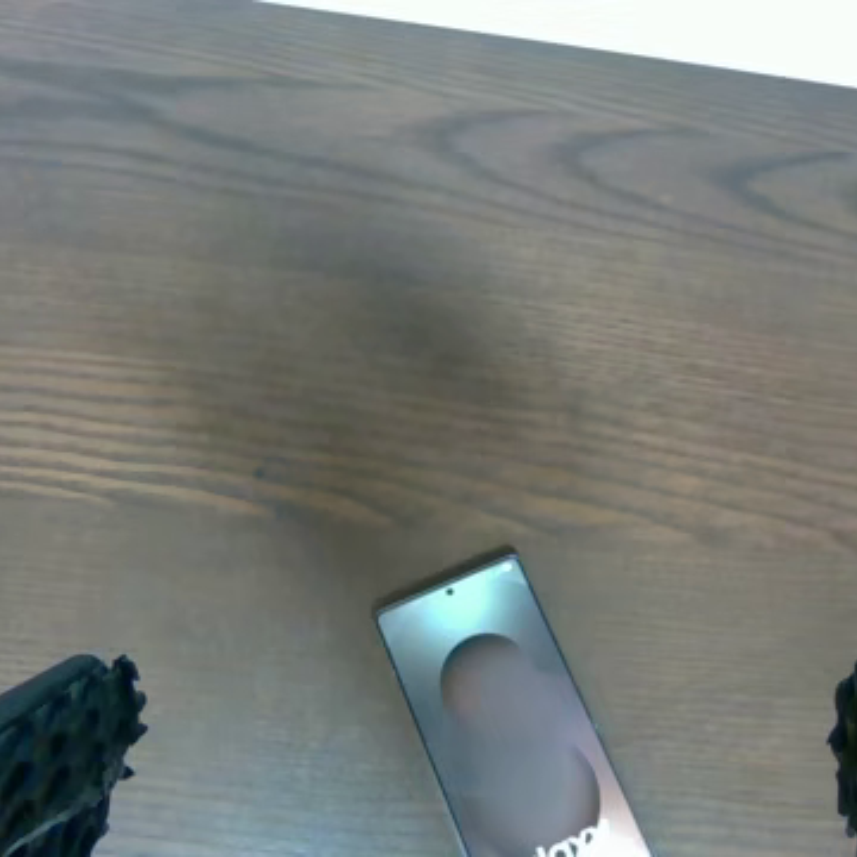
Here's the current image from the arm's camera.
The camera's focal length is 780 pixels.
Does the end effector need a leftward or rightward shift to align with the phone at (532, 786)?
Pretty sure it's right.
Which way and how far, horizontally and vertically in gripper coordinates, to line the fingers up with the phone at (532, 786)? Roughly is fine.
It's 2 centimeters right and 23 centimeters down.
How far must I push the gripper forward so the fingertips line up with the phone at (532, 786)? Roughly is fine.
Still 17 centimeters.
